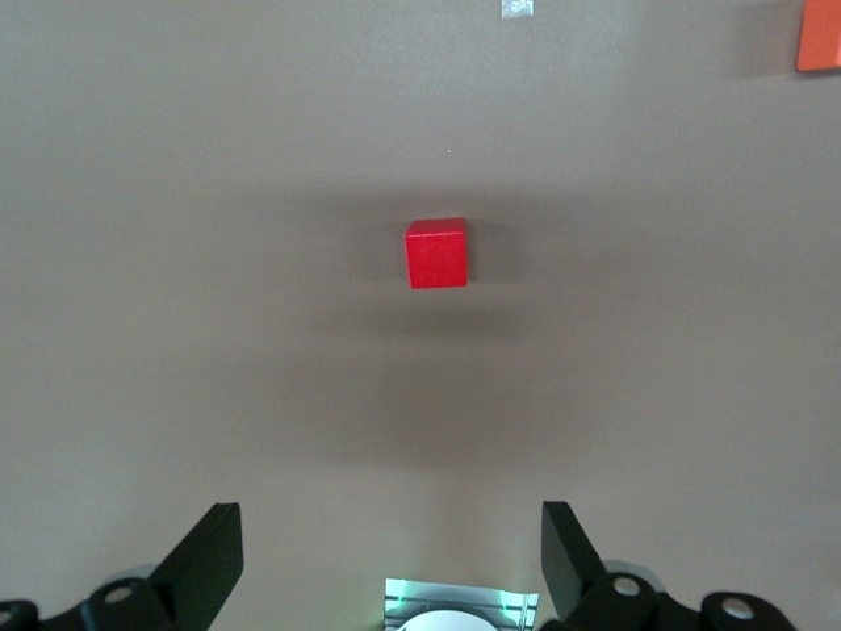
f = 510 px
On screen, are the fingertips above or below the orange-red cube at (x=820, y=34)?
below

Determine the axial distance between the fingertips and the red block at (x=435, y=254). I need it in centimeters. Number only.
27.0

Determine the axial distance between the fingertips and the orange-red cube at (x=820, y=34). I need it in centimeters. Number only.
22.5

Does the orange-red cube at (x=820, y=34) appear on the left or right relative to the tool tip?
right

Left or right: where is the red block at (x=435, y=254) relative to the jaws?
right

